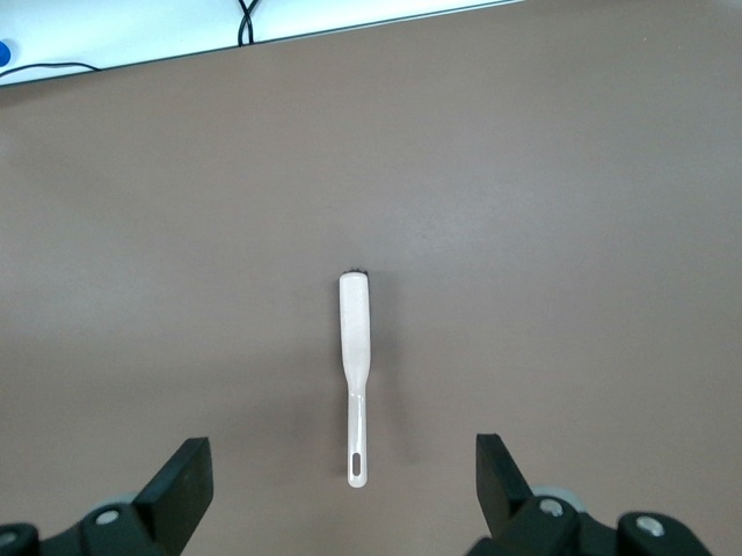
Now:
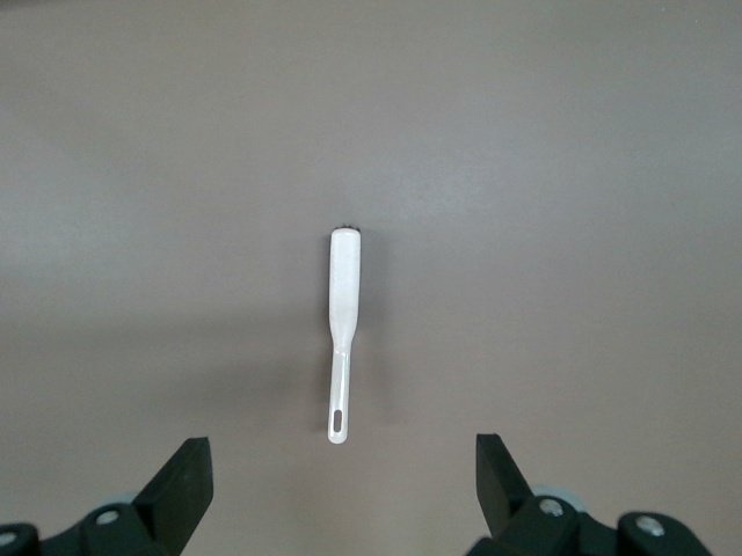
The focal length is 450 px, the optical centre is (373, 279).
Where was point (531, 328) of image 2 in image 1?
[547, 359]
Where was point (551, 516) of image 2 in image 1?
on the gripper
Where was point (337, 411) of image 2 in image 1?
[356, 454]
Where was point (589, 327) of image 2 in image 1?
[606, 354]
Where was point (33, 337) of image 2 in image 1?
[62, 395]
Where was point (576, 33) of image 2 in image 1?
[563, 69]
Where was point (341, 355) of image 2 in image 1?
[356, 397]
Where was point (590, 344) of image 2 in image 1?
[609, 372]
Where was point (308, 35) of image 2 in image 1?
[308, 94]
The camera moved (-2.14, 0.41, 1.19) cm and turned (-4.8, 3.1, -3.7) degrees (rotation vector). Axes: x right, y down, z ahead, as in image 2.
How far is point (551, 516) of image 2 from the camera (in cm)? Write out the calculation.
Match in image 1: it moves with the camera, so can't triangulate
Depth ≈ 10.2 cm
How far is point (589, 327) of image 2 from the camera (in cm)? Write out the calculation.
Match in image 1: (606, 354)
Lens distortion: small
Corrected for the turn = (606, 354) rotated by (4.8, -3.1, 3.7) degrees = (570, 328)
Parallax in x = 570 - 589 = -19 px
Pixels from centre = 570 - 373 = 197 px
Depth = (focal length · move right - pixels from centre · move ahead) / parallax = (450 · (-2.14) - 197 · 1.19) / (-19) = (-963 - 234.43) / (-19) = -1197.43 / (-19) = 63.0 cm
